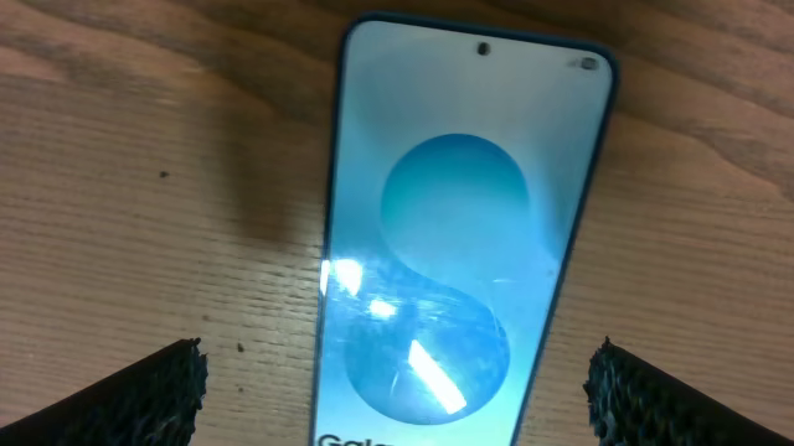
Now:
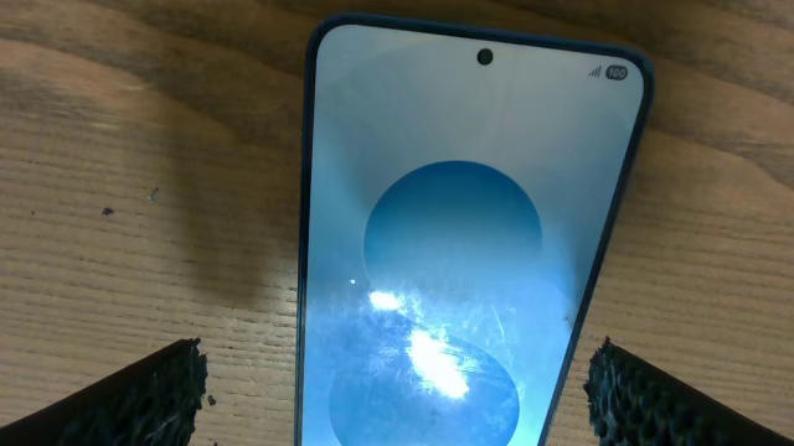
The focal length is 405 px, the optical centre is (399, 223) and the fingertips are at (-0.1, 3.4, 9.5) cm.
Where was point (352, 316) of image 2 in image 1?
[369, 268]
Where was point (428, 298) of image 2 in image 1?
[432, 257]
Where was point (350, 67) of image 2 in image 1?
[374, 56]
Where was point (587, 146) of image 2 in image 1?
[565, 125]
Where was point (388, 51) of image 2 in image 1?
[405, 43]
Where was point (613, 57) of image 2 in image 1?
[586, 51]
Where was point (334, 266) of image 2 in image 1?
[355, 228]
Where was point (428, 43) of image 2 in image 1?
[437, 37]
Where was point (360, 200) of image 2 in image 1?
[378, 166]
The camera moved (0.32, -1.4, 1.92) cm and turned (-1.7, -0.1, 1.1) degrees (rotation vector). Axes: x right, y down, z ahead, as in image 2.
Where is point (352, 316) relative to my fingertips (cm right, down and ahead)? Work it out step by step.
Match in image 1: (369, 268)
Lens distortion: small
With the camera's turn undone = (369, 268) rotated by (1.7, 0.1, -1.1) degrees = (371, 256)
Parallax in y = 256 - 316 = -60 px
Pixels from centre = 256 - 223 = 33 px
Depth = (focal length * move down - pixels from centre * move ahead) / parallax = (405 * (-1.4) - 33 * 1.92) / (-60) = (-567 - 63.36) / (-60) = -630.36 / (-60) = 10.5 cm
Right of the camera = (x - centre x) * depth / focal length = (352 - 399) * 10.5 / 405 = -1.2 cm
Down from the camera = (y - centre y) * depth / focal length = (316 - 223) * 10.5 / 405 = 2.4 cm
Offset = (right, down, depth) - fingertips = (-1.2, 2.4, 10.5) - (-0.1, 3.4, 9.5) = (-1.1, -1.0, 1.0) cm
Would closing now pinch that exact spot? maybe
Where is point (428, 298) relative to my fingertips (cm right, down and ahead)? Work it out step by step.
Match in image 1: (432, 257)
Lens distortion: small
With the camera's turn undone = (432, 257) rotated by (1.7, 0.1, -1.1) degrees = (433, 244)
Parallax in y = 244 - 298 = -54 px
Pixels from centre = 244 - 223 = 21 px
Depth = (focal length * move down - pixels from centre * move ahead) / parallax = (405 * (-1.4) - 21 * 1.92) / (-54) = (-567 - 40.32) / (-54) = -607.32 / (-54) = 11.2 cm
Right of the camera = (x - centre x) * depth / focal length = (428 - 399) * 11.2 / 405 = 0.8 cm
Down from the camera = (y - centre y) * depth / focal length = (298 - 223) * 11.2 / 405 = 2.1 cm
Offset = (right, down, depth) - fingertips = (0.8, 2.1, 11.2) - (-0.1, 3.4, 9.5) = (0.9, -1.3, 1.7) cm
Would closing now pinch that exact spot? no
